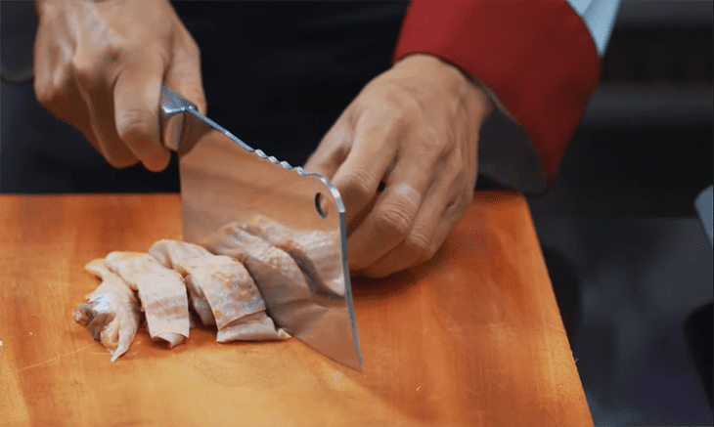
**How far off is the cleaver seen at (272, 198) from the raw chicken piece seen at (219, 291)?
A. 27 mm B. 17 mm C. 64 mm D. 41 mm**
C. 64 mm

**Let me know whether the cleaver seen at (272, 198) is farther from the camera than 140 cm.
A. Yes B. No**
B. No

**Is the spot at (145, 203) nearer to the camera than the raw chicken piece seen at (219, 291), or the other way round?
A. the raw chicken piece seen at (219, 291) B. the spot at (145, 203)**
A. the raw chicken piece seen at (219, 291)

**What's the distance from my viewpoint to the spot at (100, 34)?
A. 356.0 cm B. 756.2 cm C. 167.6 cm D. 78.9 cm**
D. 78.9 cm

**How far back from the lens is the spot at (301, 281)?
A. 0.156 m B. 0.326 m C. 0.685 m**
C. 0.685 m

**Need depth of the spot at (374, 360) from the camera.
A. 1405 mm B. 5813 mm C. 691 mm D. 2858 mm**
C. 691 mm

